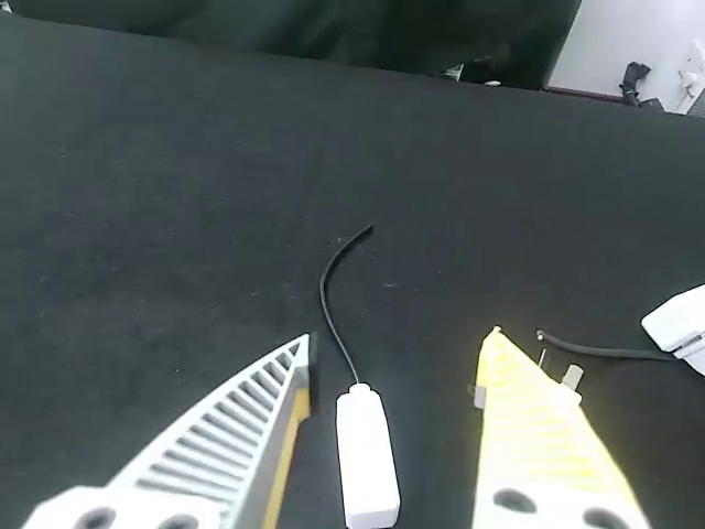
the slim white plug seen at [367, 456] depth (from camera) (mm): 193
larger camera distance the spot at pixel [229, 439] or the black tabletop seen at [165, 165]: black tabletop seen at [165, 165]
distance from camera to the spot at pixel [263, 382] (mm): 96
